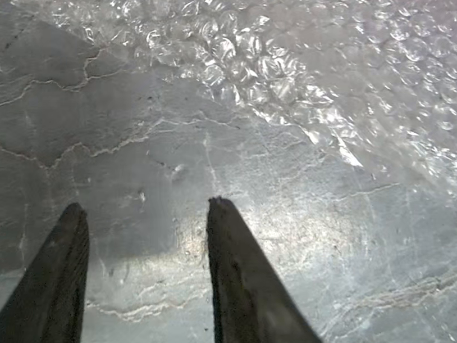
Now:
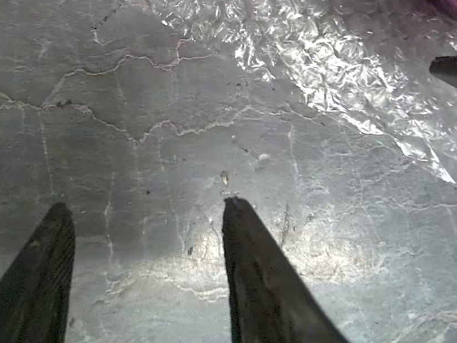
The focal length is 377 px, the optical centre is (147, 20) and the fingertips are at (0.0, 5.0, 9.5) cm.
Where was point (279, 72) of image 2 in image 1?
[182, 71]
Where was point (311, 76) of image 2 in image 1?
[213, 72]
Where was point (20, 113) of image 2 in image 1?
out of view
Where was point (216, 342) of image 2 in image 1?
out of view
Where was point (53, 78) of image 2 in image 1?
out of view
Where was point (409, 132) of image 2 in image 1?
[313, 120]
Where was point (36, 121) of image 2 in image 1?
out of view
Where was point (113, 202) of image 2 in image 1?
[28, 234]
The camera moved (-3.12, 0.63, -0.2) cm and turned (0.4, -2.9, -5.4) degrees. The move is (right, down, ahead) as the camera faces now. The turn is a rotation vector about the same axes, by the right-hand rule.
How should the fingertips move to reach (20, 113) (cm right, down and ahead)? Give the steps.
In image 1: out of view, so can't triangulate
Estimated depth ≈ 14.6 cm
Right of the camera ≈ -4.9 cm
Down from the camera ≈ 3.4 cm
From the fingertips = (right, down, depth) - fingertips = (-4.9, 3.4, 14.6) - (0.0, 5.0, 9.5) = (-4.9, -1.6, 5.1) cm
Between the fingers? no
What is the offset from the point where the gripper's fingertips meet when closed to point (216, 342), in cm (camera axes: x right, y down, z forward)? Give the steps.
In image 1: out of view, so can't triangulate
Estimated depth ≈ 14.2 cm
Right of the camera ≈ 2.6 cm
Down from the camera ≈ 11.4 cm
From the fingertips = (right, down, depth) - fingertips = (2.6, 11.4, 14.2) - (0.0, 5.0, 9.5) = (2.6, 6.4, 4.7) cm
Between the fingers? no
